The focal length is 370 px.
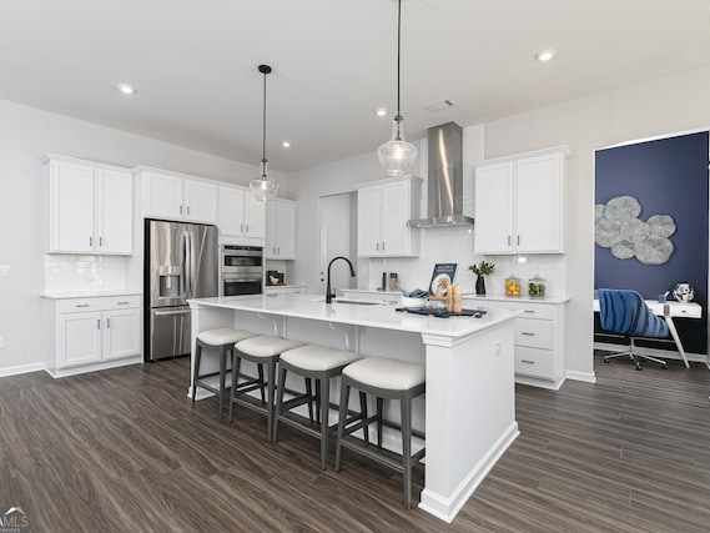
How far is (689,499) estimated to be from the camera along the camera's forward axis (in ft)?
6.38

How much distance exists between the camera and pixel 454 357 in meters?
1.86

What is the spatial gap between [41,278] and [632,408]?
20.6 ft

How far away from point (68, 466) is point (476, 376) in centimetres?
249

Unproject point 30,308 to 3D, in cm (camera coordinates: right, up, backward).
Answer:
(-376, -49, -421)

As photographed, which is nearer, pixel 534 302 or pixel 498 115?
pixel 534 302

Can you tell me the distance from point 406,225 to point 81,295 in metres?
4.05

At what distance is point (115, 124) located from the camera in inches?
184

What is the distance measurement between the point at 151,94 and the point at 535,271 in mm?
4689

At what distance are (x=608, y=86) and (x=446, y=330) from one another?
11.8ft

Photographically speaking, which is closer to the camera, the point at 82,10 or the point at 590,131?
the point at 82,10

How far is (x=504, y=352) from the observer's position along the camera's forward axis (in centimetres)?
247

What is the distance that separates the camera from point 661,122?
3.62 metres

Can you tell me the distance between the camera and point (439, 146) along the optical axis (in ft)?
15.8

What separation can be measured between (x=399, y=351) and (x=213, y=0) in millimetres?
2699

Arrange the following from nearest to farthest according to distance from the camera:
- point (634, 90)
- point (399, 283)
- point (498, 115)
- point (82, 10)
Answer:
point (82, 10)
point (634, 90)
point (498, 115)
point (399, 283)

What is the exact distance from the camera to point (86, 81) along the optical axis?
11.7 feet

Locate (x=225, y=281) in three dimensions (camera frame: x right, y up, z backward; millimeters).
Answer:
(-1956, -226, -5509)

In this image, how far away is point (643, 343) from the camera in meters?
5.19

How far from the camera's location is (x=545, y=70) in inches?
136

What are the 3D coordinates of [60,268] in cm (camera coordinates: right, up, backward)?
(-358, -3, -442)

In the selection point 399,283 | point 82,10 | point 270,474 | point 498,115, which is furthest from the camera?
point 399,283

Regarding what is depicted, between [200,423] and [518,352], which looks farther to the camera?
[518,352]
